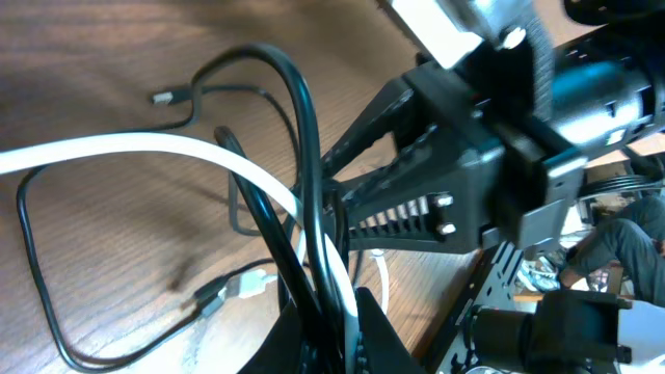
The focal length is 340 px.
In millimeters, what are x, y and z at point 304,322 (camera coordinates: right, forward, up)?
(-7, 75, -30)

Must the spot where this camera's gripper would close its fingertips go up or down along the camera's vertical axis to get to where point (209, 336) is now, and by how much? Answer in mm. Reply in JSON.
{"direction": "down", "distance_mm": 72}

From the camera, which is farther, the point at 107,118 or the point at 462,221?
the point at 107,118

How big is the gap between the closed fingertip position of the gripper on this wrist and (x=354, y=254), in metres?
0.248

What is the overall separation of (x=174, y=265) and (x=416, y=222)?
0.566ft

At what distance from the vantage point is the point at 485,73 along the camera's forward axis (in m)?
0.139

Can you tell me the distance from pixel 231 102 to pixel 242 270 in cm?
13.9

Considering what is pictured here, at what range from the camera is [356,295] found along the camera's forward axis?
86 millimetres

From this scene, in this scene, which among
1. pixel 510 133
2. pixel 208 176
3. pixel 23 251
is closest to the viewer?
pixel 510 133

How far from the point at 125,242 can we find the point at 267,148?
0.434 ft

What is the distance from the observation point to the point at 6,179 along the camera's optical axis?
0.611 ft

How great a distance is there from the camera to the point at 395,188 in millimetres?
131

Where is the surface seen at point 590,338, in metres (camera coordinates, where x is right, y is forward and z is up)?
(0.218, 0.284, -0.128)

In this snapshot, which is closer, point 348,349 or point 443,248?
point 348,349

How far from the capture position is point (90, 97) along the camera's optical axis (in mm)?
219

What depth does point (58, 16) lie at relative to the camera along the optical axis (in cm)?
21.7

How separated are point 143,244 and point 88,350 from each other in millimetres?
66

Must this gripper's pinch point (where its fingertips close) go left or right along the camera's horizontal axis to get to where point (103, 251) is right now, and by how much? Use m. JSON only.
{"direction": "left", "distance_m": 0.143}

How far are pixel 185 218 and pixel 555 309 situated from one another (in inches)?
13.35

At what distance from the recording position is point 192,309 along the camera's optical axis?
23.5 cm

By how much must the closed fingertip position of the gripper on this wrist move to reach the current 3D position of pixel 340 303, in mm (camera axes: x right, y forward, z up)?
(2, -16, 6)

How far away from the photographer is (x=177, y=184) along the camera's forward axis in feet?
0.800

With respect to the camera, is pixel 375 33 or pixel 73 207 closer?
pixel 73 207

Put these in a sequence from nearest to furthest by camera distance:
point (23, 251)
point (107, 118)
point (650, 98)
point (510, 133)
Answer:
point (510, 133), point (650, 98), point (23, 251), point (107, 118)

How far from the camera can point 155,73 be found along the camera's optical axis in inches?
9.78

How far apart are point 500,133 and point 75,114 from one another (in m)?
0.244

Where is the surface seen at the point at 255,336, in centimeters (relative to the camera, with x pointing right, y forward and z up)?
(-6.2, 25.9, -11.4)
